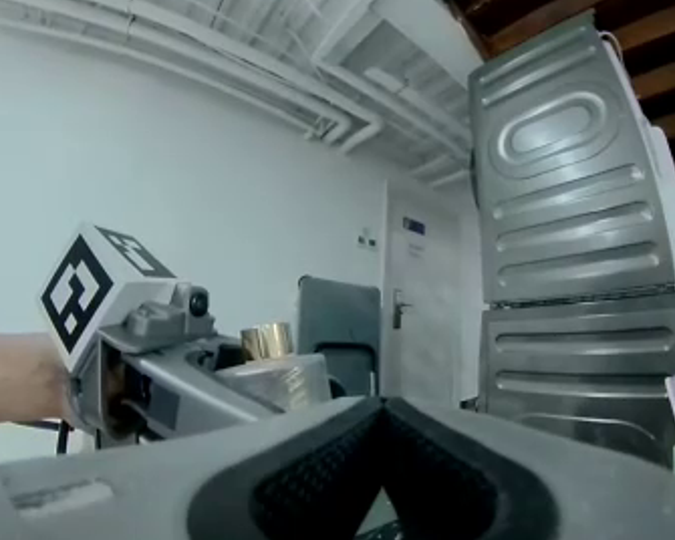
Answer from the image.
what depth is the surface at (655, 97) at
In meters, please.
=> 0.92 m
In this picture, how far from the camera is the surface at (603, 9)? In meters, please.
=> 0.81 m
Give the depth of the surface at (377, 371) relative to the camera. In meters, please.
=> 2.10 m
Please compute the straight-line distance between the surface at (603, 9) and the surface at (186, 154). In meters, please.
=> 2.50 m
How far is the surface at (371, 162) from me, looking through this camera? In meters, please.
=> 2.67 m
